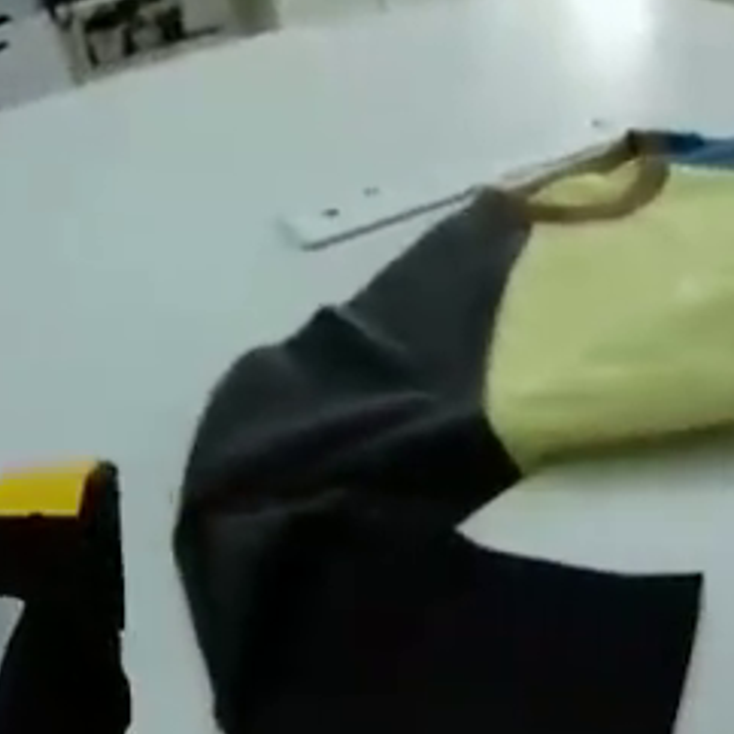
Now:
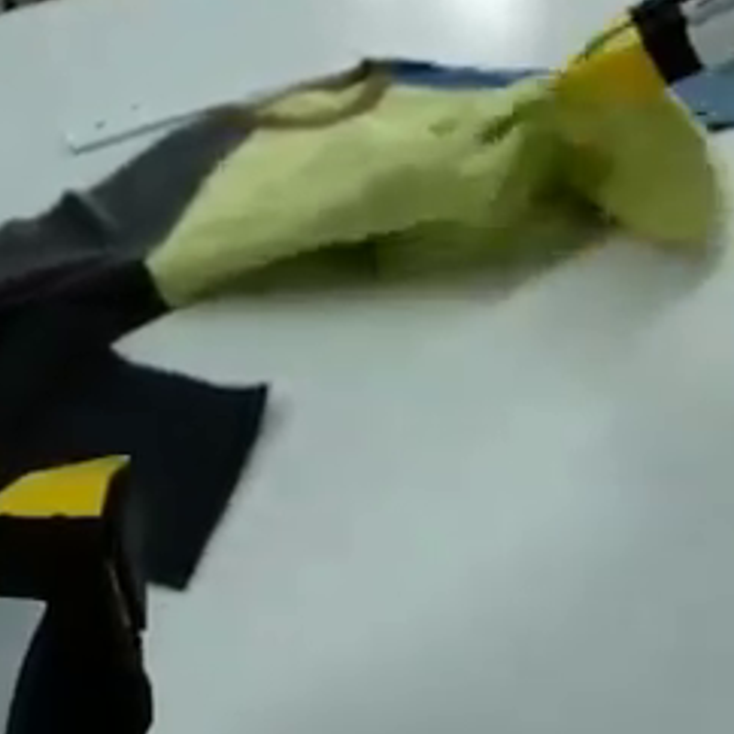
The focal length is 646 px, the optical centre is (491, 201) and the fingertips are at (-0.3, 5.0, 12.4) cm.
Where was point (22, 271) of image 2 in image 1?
[302, 425]
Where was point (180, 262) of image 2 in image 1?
[524, 412]
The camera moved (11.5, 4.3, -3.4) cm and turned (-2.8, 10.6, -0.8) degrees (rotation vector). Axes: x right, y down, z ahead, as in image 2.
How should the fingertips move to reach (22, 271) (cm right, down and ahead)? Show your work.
In image 1: (302, 425)
Lens distortion: too large to triangulate
Estimated depth: about 25.6 cm
Right of the camera: about -23.2 cm
Down from the camera: about 3.5 cm
From the fingertips = (right, down, depth) - fingertips = (-23.2, 3.5, 25.6) - (-0.3, 5.0, 12.4) = (-22.9, -1.5, 13.2) cm
Between the fingers? no
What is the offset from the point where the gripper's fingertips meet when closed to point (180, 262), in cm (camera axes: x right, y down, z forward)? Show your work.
In image 1: (524, 412)
Lens distortion: too large to triangulate
Estimated depth: about 26.8 cm
Right of the camera: about -14.1 cm
Down from the camera: about 2.8 cm
From the fingertips = (right, down, depth) - fingertips = (-14.1, 2.8, 26.8) - (-0.3, 5.0, 12.4) = (-13.8, -2.2, 14.4) cm
Between the fingers? no
